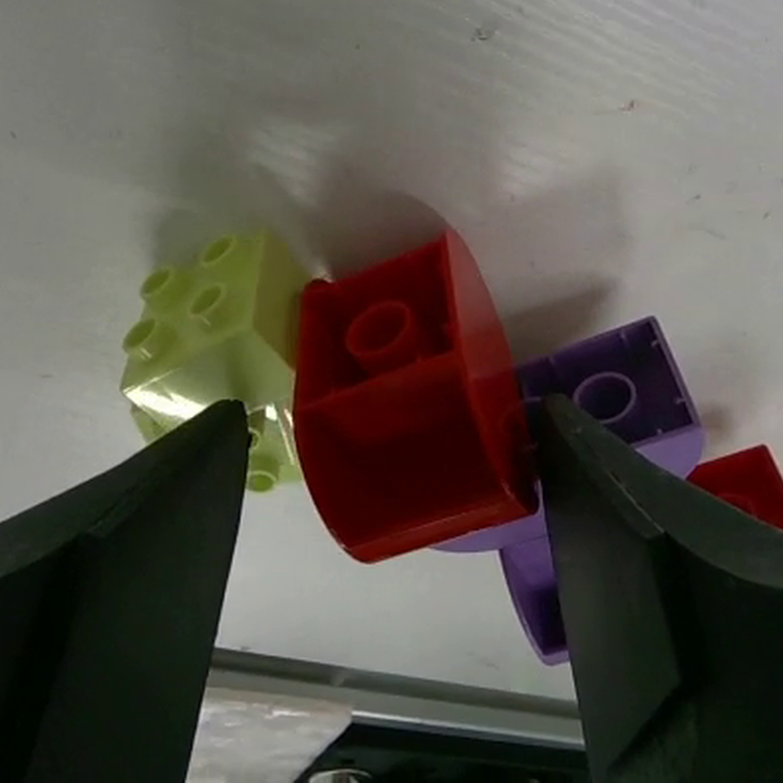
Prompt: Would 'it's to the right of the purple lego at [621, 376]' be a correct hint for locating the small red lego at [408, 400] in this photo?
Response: no

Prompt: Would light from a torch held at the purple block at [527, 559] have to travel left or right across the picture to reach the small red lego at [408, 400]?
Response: left

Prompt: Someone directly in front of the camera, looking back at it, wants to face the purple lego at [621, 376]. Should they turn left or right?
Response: left

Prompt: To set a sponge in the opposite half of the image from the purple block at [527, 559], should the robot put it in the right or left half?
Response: left

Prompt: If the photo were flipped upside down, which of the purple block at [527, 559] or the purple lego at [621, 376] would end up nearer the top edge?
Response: the purple block

